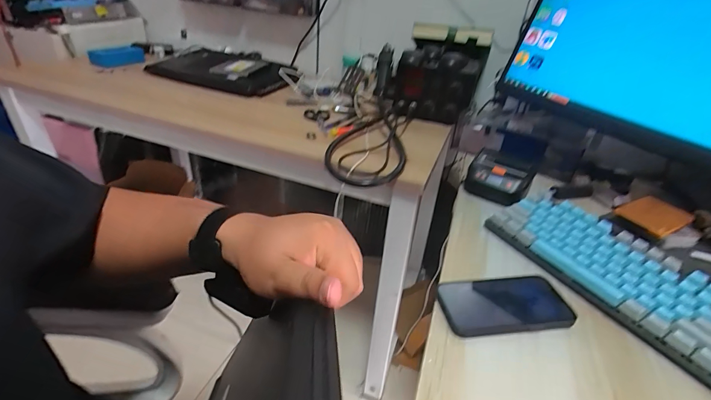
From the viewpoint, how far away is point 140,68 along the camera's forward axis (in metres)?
1.05

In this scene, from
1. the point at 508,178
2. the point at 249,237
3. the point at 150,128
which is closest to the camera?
the point at 249,237

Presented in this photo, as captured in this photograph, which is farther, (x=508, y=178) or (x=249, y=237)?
(x=508, y=178)

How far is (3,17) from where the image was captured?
43.13 inches

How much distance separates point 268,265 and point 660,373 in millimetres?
403

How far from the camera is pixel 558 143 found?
0.70 meters

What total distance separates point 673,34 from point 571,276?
0.69 meters

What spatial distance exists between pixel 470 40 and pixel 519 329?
0.72 m

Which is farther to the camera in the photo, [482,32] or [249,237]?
[482,32]

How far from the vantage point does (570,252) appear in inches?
18.59

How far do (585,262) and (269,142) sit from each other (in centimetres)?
57.9

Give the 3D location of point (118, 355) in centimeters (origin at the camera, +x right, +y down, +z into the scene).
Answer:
(-47.2, 31.0, 72.3)

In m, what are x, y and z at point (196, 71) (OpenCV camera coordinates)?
(-0.455, -0.369, 1.041)

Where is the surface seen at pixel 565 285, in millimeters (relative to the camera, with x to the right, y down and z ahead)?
(264, 107, 457)

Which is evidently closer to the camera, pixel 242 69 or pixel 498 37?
pixel 498 37

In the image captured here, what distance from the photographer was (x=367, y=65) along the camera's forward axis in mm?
1001

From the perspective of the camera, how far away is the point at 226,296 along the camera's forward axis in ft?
1.12

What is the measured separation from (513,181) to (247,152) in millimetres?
515

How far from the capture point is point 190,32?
1.26 meters

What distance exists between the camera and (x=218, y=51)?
4.079ft

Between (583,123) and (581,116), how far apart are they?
1.7 cm

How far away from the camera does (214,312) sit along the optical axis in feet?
3.69

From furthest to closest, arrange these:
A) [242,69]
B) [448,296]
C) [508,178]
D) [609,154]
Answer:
[242,69] → [609,154] → [508,178] → [448,296]
